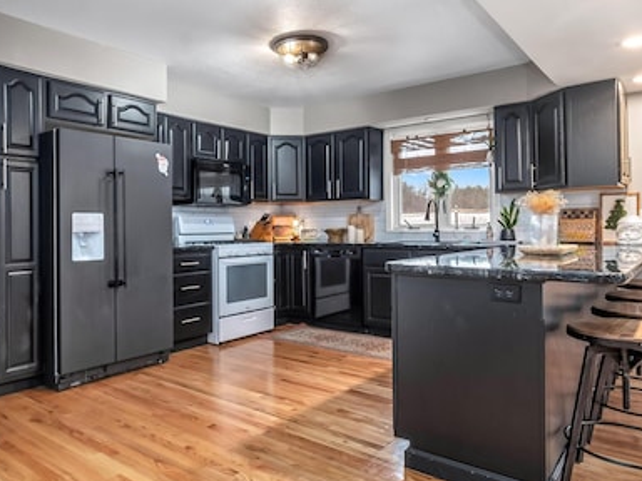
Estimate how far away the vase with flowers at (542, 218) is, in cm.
244.1
